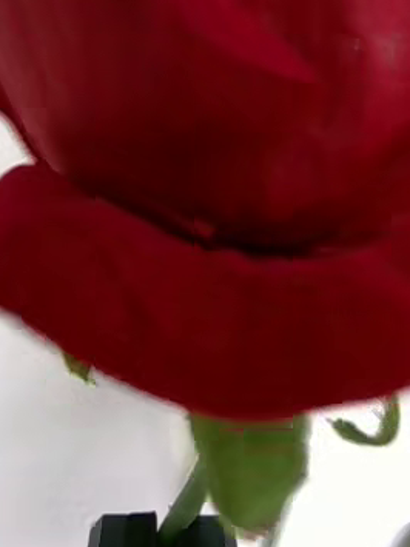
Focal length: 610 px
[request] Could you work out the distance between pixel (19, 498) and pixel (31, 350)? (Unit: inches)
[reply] About 2.9 in, straight-line.
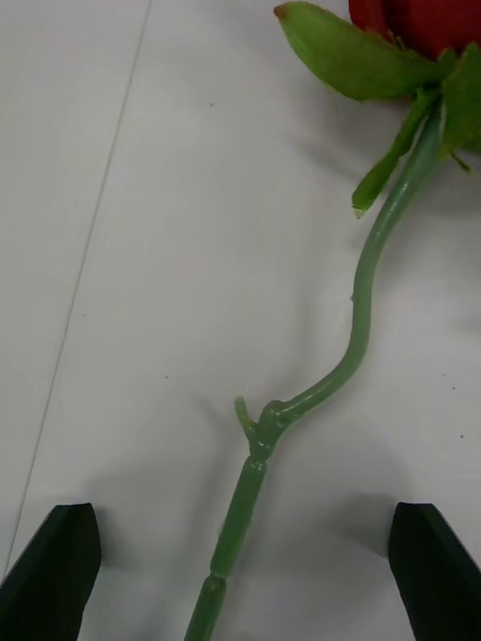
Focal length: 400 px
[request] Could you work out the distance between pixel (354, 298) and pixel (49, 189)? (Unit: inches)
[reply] About 3.5 in, straight-line.
